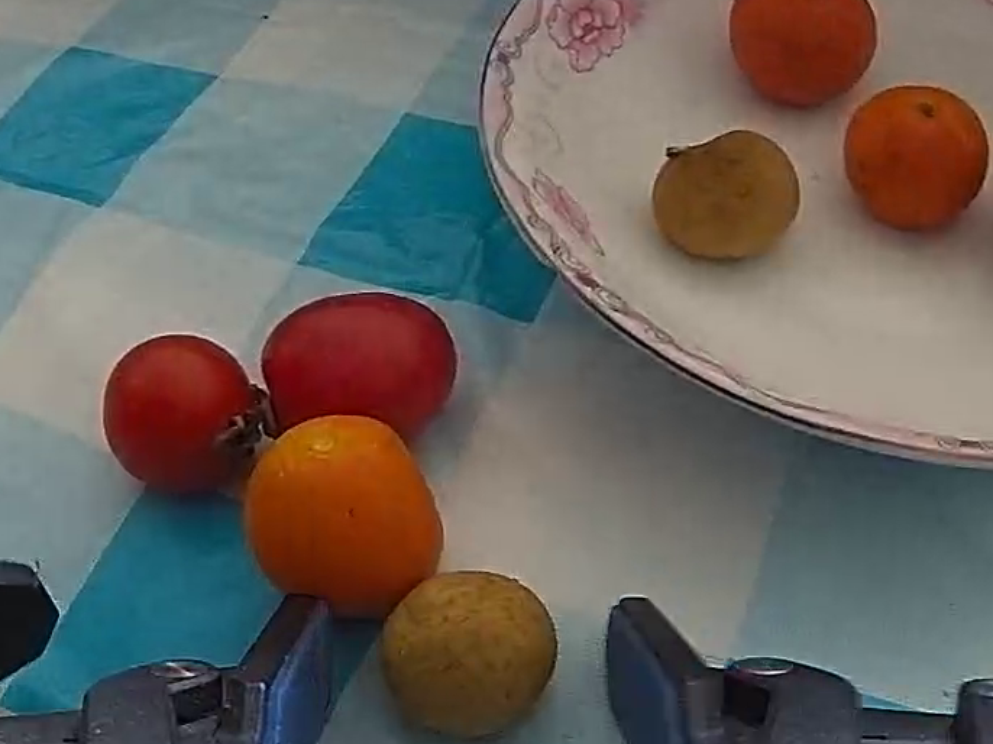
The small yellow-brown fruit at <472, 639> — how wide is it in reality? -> 0.026 metres or so.
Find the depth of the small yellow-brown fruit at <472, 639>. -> About 0.150 metres from the camera.
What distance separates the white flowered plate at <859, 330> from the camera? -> Looks like 0.197 metres.
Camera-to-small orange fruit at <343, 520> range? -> Around 0.159 metres.
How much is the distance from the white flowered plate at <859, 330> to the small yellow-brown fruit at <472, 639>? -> About 0.099 metres.
